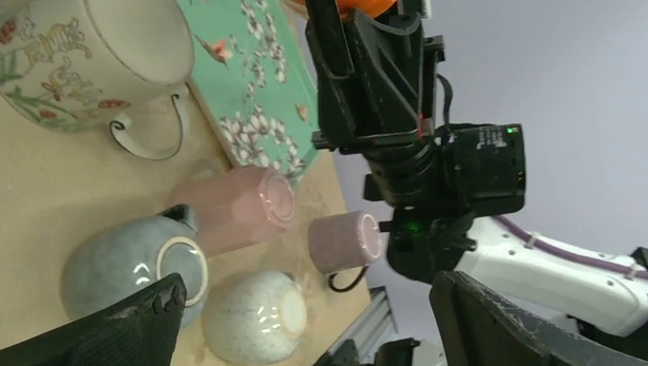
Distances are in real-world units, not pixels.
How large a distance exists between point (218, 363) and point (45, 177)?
245 mm

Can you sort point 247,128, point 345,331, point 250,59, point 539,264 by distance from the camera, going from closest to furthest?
point 539,264
point 247,128
point 250,59
point 345,331

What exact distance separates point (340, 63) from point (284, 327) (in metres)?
0.29

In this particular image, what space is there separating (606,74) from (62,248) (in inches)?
29.81

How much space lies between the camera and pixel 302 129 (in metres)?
0.76

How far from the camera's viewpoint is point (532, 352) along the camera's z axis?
0.08 m

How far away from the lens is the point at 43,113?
353 millimetres

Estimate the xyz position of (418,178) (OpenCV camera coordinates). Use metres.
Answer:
(0.073, -0.003, 0.350)

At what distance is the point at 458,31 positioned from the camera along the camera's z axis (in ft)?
2.53

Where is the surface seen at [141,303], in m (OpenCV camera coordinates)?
(-0.046, 0.031, 0.116)

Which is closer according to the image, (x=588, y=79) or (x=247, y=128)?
(x=247, y=128)

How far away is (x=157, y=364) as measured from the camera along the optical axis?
4.89 inches

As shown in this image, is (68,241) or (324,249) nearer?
(68,241)

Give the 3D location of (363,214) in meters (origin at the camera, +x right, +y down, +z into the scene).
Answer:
(0.060, 0.048, 0.684)

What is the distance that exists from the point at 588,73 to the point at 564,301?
460 mm

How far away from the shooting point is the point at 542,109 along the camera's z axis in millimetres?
734

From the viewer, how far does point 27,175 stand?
347 millimetres

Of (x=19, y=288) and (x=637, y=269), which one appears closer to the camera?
(x=19, y=288)

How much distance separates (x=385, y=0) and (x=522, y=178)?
0.18 m

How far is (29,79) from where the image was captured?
33.1 centimetres

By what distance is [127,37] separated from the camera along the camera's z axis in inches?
12.67

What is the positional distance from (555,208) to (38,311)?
732 mm

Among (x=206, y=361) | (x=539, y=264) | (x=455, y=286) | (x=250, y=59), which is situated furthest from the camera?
(x=250, y=59)
